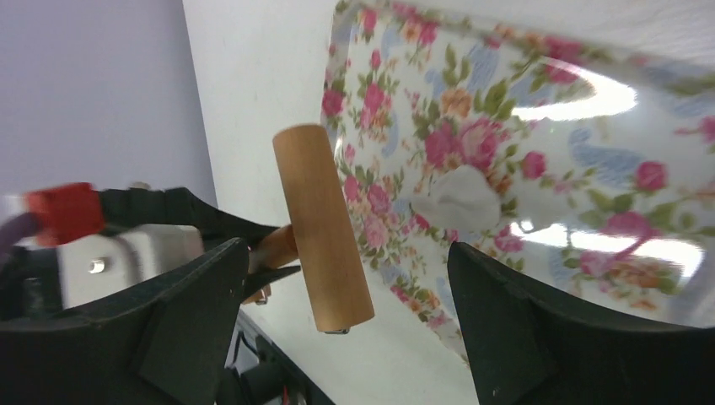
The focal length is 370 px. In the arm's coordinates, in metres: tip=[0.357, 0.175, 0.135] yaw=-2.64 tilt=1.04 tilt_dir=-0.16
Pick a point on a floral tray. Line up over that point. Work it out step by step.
Floral tray: at (577, 120)
Spot straight below the gripper: (515, 194)
Gap right in the picture ~ 0.028 m
Gap up in the picture ~ 0.046 m
Picture right, in the arm's axes = (cos(yaw), sin(yaw)) = (cos(-2.64), sin(-2.64)) = (-0.877, -0.481)
Picture up, in the arm's axes = (-sin(yaw), cos(yaw)) = (0.481, -0.877)
Move = gap right * picture right + gap up * picture up = 0.028 * (-0.877, -0.481) + 0.046 * (0.481, -0.877) = (-0.002, -0.054) m
New position = tip + move = (0.357, 0.175) + (-0.002, -0.054) = (0.355, 0.121) m
Distance to move = sqrt((-0.002)**2 + (-0.054)**2) = 0.054 m
Lined up before moving (within 0.02 m)? 0.054 >= 0.02, so no
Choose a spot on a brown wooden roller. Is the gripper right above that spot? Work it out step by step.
Brown wooden roller: at (338, 293)
Spot straight below the gripper: (515, 194)
Gap right in the picture ~ -0.025 m
Gap up in the picture ~ -0.039 m
Picture right, in the arm's axes = (cos(yaw), sin(yaw)) = (cos(-2.64), sin(-2.64)) = (-0.877, -0.481)
Picture up, in the arm's axes = (-sin(yaw), cos(yaw)) = (0.481, -0.877)
Move = gap right * picture right + gap up * picture up = -0.025 * (-0.877, -0.481) + (-0.039) * (0.481, -0.877) = (0.003, 0.046) m
New position = tip + move = (0.357, 0.175) + (0.003, 0.046) = (0.360, 0.221) m
Distance to move = sqrt(0.003**2 + 0.046**2) = 0.046 m
Lined up (within 0.02 m)? 0.046 >= 0.02, so no
